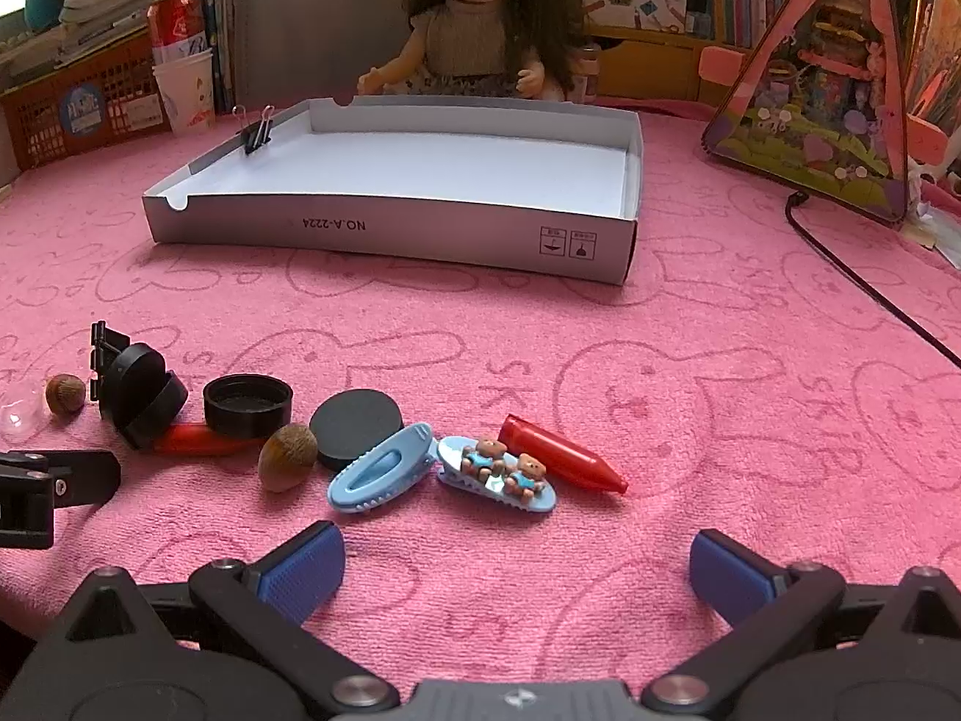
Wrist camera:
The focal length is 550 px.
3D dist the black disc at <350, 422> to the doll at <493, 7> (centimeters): 45.5
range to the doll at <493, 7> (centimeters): 42.6
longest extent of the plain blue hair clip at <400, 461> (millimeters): 37
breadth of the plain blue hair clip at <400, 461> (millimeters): 17
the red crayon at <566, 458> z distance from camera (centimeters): 17.1
